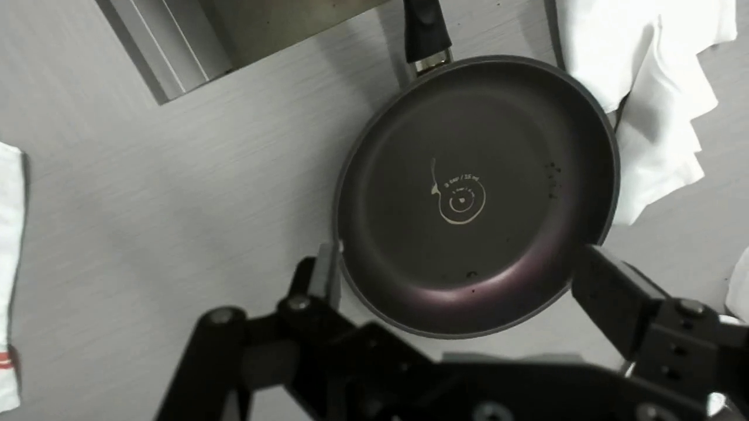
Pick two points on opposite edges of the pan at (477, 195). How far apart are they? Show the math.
True span ≈ 30.9 cm
Edge pixels: (425, 335), (527, 58)
Span in pixels = √((527 − 425)² + (335 − 58)²) = 295 px
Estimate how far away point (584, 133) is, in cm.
46.4
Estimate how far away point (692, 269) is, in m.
0.602
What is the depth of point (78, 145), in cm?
42.9
